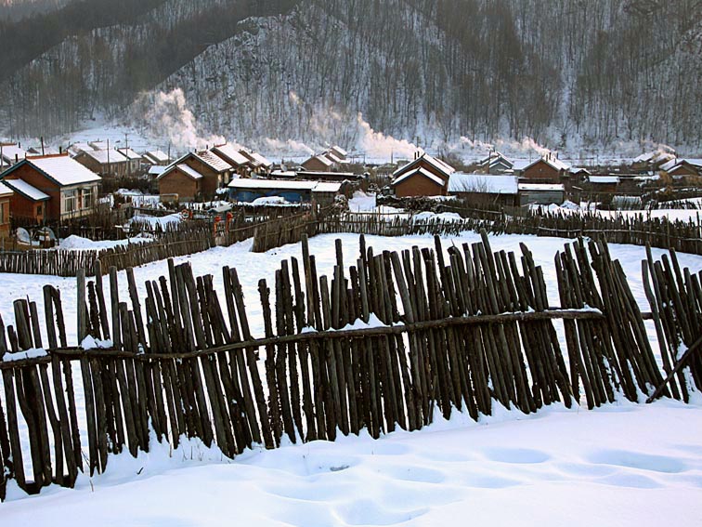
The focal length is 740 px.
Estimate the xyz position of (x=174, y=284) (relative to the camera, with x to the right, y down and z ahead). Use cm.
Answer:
(-124, 15, 516)

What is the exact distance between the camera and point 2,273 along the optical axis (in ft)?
61.7

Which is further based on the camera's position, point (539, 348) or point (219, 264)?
point (219, 264)

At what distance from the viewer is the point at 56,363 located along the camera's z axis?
491 centimetres

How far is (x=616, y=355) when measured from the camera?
6424 mm

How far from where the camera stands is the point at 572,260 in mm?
6388

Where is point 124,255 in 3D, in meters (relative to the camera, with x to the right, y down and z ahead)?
(-5.79, -0.21, 18.89)

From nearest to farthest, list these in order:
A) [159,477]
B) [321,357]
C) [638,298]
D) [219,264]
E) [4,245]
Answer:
[159,477], [321,357], [638,298], [219,264], [4,245]

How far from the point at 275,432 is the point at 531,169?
59.6 m

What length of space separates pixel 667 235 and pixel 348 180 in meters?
35.0

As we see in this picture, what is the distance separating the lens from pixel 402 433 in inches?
220

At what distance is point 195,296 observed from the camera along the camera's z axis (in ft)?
17.1

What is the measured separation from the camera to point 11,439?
482 cm

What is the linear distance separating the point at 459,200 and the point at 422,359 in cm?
3535

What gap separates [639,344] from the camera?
21.1ft

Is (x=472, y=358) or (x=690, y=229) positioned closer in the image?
(x=472, y=358)

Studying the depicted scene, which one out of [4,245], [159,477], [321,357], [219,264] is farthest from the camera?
[4,245]

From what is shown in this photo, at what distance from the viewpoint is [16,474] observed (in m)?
4.86

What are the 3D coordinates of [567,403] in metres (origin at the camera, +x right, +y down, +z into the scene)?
(1.79, 1.16, 6.18)

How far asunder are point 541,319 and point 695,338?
1465 millimetres

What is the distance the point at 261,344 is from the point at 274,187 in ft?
131

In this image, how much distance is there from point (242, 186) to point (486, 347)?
39.9 m

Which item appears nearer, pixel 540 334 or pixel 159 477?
pixel 159 477
